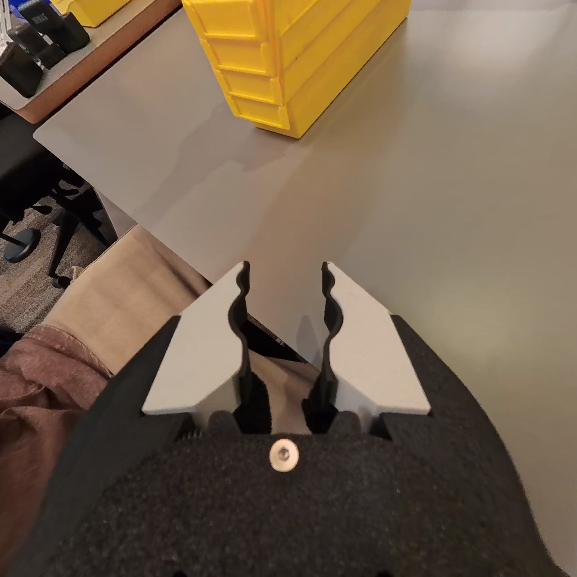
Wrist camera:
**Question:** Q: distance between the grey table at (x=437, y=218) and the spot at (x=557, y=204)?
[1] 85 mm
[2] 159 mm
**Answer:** [1] 85 mm

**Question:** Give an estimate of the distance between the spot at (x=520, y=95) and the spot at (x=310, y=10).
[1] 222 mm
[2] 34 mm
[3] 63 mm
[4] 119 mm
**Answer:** [1] 222 mm

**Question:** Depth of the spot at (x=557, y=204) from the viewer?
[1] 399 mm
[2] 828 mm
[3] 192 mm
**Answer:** [3] 192 mm

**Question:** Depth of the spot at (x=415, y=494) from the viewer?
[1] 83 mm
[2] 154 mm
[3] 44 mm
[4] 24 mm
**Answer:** [3] 44 mm

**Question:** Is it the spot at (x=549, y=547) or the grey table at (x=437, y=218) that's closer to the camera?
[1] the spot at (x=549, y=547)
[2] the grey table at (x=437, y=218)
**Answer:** [1] the spot at (x=549, y=547)

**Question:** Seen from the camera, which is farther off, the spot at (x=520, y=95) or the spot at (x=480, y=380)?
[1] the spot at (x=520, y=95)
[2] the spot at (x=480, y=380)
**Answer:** [1] the spot at (x=520, y=95)

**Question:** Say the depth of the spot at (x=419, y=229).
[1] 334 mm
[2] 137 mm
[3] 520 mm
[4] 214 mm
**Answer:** [4] 214 mm

